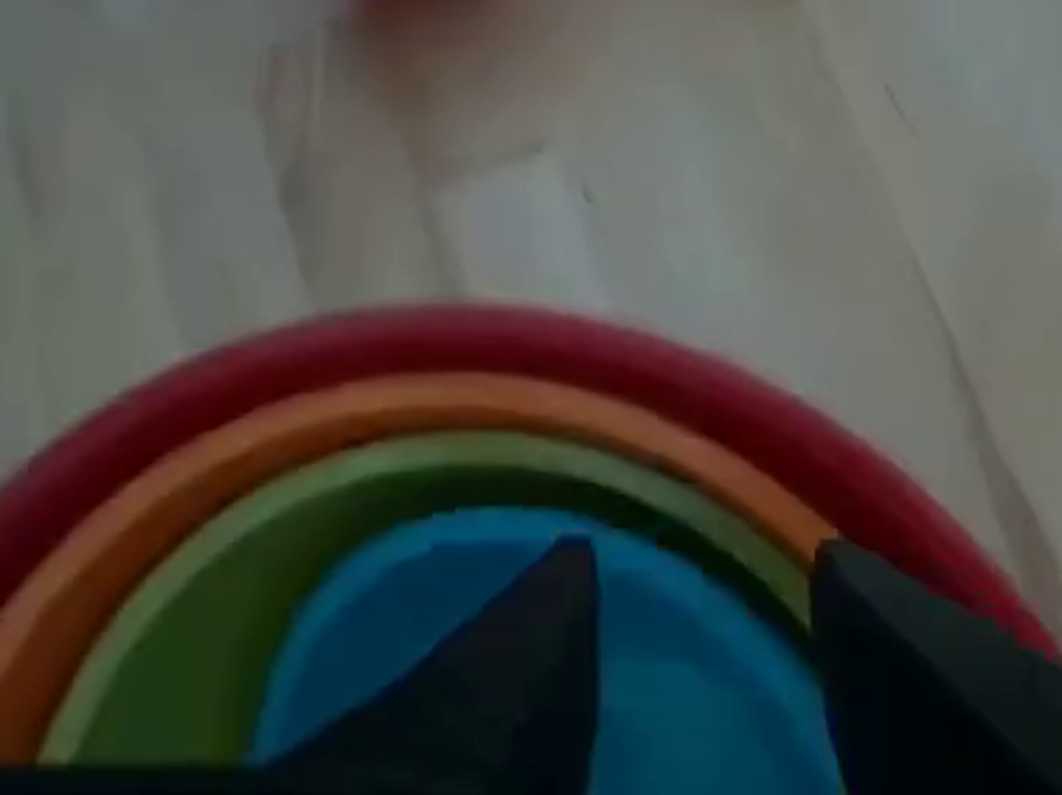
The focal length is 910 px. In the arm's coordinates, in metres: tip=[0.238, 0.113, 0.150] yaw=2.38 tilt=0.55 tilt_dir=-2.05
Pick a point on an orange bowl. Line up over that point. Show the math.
Orange bowl: at (417, 419)
Spot straight below the gripper: (731, 563)
Offset right in the picture ≈ -0.062 m
Offset up in the picture ≈ 0.027 m
Picture right, in the arm's axes = (cos(yaw), sin(yaw)) = (cos(2.38), sin(2.38)) = (-0.724, 0.690)
Picture up, in the arm's axes = (-sin(yaw), cos(yaw)) = (-0.690, -0.724)
Move = offset right × picture right + offset up × picture up = -0.062 × (-0.724, 0.690) + 0.027 × (-0.690, -0.724) = (0.026, -0.062) m
New position = tip + move = (0.238, 0.113) + (0.026, -0.062) = (0.264, 0.051) m
Distance to move = √(0.026² + (-0.062)²) = 0.067 m
Lined up before moving (within 0.02 m)? 0.067 ≥ 0.02, so no
